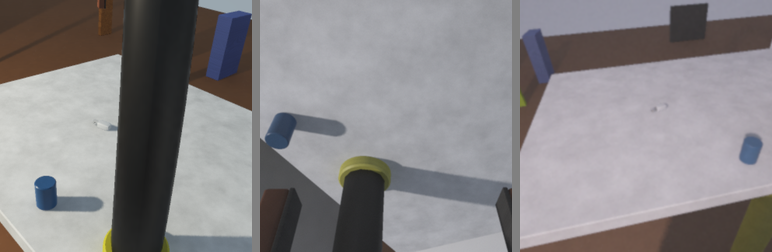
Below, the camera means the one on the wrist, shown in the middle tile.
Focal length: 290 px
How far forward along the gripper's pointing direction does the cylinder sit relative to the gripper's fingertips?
approximately 217 millimetres

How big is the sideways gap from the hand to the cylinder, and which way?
left by 156 millimetres

